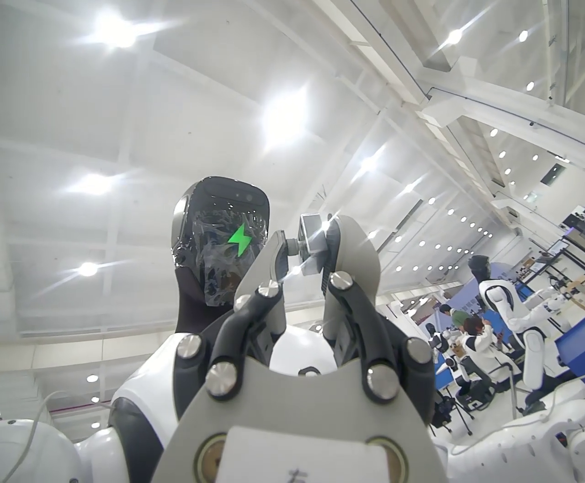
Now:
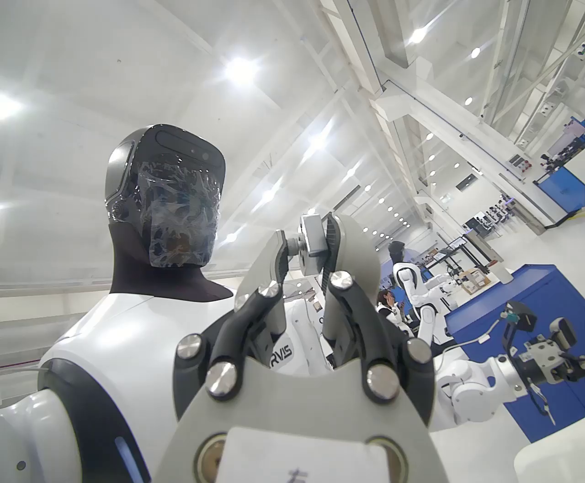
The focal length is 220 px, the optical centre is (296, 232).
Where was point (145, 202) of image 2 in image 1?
[199, 247]
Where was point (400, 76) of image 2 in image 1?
[444, 80]
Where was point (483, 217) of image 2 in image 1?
[583, 212]
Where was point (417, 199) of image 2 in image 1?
[495, 203]
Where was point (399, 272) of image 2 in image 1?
[488, 292]
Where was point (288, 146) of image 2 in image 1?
[337, 173]
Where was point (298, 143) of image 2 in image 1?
[346, 169]
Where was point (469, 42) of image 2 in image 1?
[513, 27]
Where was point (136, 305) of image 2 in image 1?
hidden
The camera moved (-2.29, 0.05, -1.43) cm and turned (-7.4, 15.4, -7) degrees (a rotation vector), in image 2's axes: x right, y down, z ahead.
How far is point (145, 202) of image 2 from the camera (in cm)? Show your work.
Same point in image 1: (199, 247)
Lens distortion: too large to triangulate
Depth by eye: about 30.5 cm
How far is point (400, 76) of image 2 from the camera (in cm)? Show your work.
Same point in image 1: (444, 80)
Lens distortion: too large to triangulate
Depth by eye: about 387.3 cm
